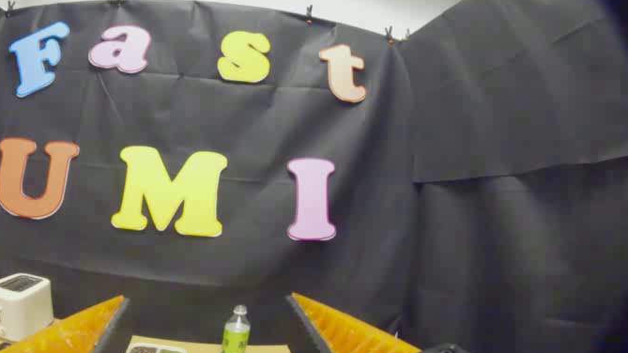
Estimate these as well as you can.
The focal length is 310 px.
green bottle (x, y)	<235, 338>
